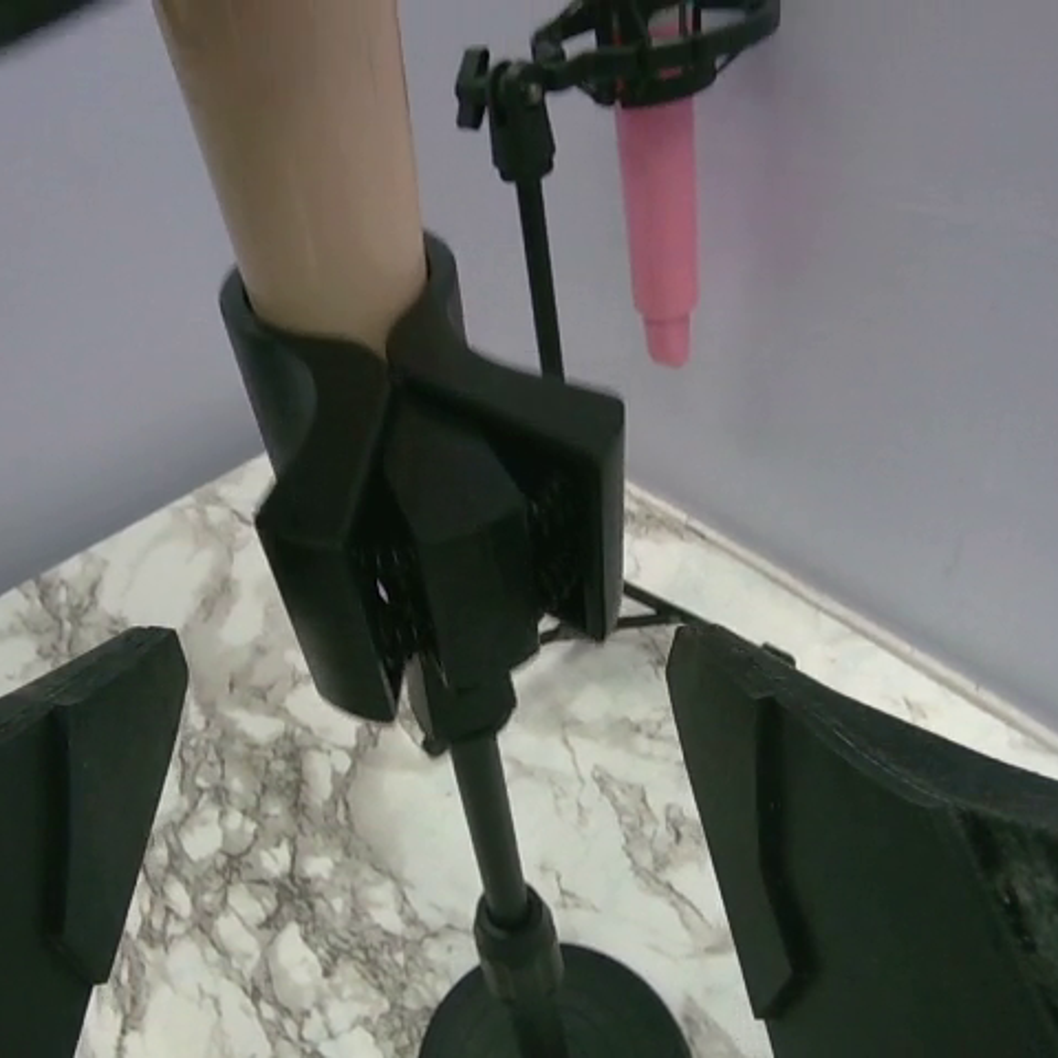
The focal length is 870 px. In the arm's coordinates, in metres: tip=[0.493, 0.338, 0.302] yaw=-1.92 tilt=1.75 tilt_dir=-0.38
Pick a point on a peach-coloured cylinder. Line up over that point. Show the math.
Peach-coloured cylinder: pixel (289, 82)
Going straight down, the gripper lands at: (424, 648)
Gap right in the image ~ -0.003 m
Gap up in the image ~ 0.021 m
Image right, in the arm's axes = (cos(yaw), sin(yaw)) = (cos(-1.92), sin(-1.92)) = (-0.342, -0.940)
Image up, in the arm's axes = (-sin(yaw), cos(yaw)) = (0.940, -0.342)
Move = gap right * image right + gap up * image up = -0.003 * (-0.342, -0.940) + 0.021 * (0.940, -0.342) = (0.021, -0.004) m
New position = tip + move = (0.493, 0.338) + (0.021, -0.004) = (0.514, 0.334) m
Distance to move = sqrt(0.021**2 + (-0.004)**2) = 0.021 m
Already lined up (within 0.02 m)? 0.021 >= 0.02, so no
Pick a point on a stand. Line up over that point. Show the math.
Stand: pixel (441, 508)
Going straight down, the gripper lands at: (424, 648)
Gap right in the image ~ 0.009 m
Gap up in the image ~ -0.012 m (as if seen from straight overhead; perspective puts the point's pixel above the landing spot)
Image right, in the arm's axes = (cos(yaw), sin(yaw)) = (cos(-1.92), sin(-1.92)) = (-0.342, -0.940)
Image up, in the arm's axes = (-sin(yaw), cos(yaw)) = (0.940, -0.342)
Move = gap right * image right + gap up * image up = 0.009 * (-0.342, -0.940) + (-0.012) * (0.940, -0.342) = (-0.014, -0.004) m
New position = tip + move = (0.493, 0.338) + (-0.014, -0.004) = (0.479, 0.334) m
Distance to move = sqrt((-0.014)**2 + (-0.004)**2) = 0.015 m
Already lined up (within 0.02 m)? 0.015 < 0.02, so yes
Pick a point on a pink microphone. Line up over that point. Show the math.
Pink microphone: pixel (657, 181)
Going straight down, the gripper lands at: (424, 648)
Gap right in the image ~ 0.093 m
Gap up in the image ~ 0.286 m
Image right, in the arm's axes = (cos(yaw), sin(yaw)) = (cos(-1.92), sin(-1.92)) = (-0.342, -0.940)
Image up, in the arm's axes = (-sin(yaw), cos(yaw)) = (0.940, -0.342)
Move = gap right * image right + gap up * image up = 0.093 * (-0.342, -0.940) + 0.286 * (0.940, -0.342) = (0.237, -0.185) m
New position = tip + move = (0.493, 0.338) + (0.237, -0.185) = (0.730, 0.153) m
Distance to move = sqrt(0.237**2 + (-0.185)**2) = 0.301 m
Already lined up (within 0.02 m)? 0.301 >= 0.02, so no
